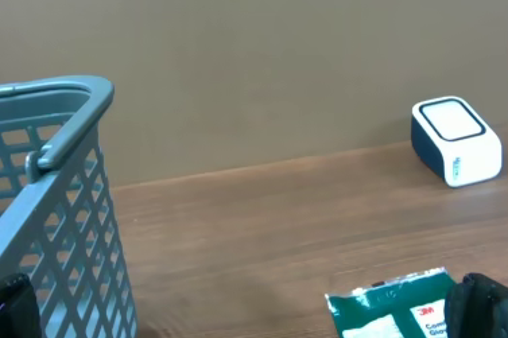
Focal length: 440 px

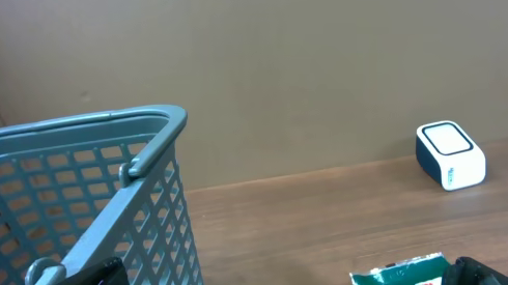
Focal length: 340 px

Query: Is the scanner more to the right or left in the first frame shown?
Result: Right
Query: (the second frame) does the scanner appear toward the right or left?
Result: Right
